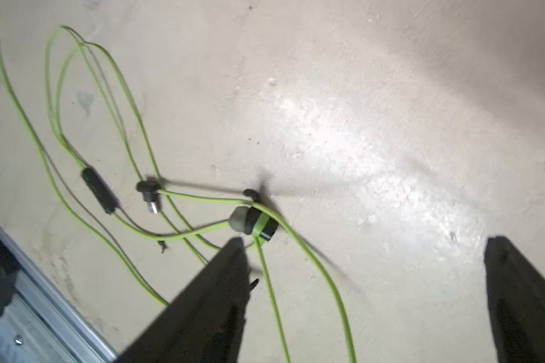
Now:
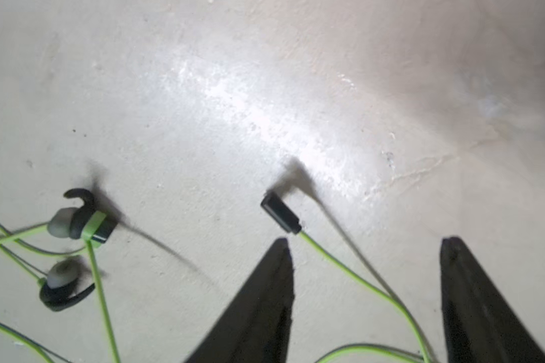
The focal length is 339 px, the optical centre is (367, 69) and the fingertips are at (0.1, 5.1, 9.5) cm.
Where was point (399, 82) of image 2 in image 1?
out of view
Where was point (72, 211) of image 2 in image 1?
[245, 209]
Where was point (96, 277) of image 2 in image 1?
[264, 273]
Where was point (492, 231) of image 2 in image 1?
out of view
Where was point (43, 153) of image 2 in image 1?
[225, 159]
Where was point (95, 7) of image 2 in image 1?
[274, 33]
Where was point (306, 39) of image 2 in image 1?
[458, 48]
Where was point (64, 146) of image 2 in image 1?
[241, 153]
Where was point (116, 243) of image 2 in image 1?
[276, 244]
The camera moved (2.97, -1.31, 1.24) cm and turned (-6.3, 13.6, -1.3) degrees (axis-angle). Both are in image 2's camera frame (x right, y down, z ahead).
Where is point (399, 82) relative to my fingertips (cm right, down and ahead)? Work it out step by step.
Same point in image 1: out of view, so can't triangulate
Depth ~ 14.1 cm
Right of the camera = (x - centre x) * depth / focal length = (399 - 367) * 14.1 / 339 = 1.3 cm
Down from the camera = (y - centre y) * depth / focal length = (82 - 69) * 14.1 / 339 = 0.5 cm
Offset = (right, down, depth) - fingertips = (1.3, 0.5, 14.1) - (0.1, 5.1, 9.5) = (1.2, -4.6, 4.6) cm
Between the fingers? no
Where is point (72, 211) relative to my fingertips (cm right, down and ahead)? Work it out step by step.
Same point in image 1: (245, 209)
Lens distortion: small
With the camera's turn undone = (245, 209) rotated by (6.3, -13.6, 1.3) degrees = (148, 177)
Parallax in x = 148 - 72 = 76 px
Pixels from centre = 148 - 367 = -219 px
Depth = (focal length * move right - pixels from centre * move ahead) / parallax = (339 * 2.97 - (-219) * 1.24) / 76 = (1006.83 - (-271.56)) / 76 = 1278.39 / 76 = 16.8 cm
Right of the camera ~ -14.7 cm
Down from the camera ~ 6.6 cm
Offset = (right, down, depth) - fingertips = (-14.7, 6.6, 16.8) - (0.1, 5.1, 9.5) = (-14.8, 1.5, 7.3) cm
Between the fingers? no
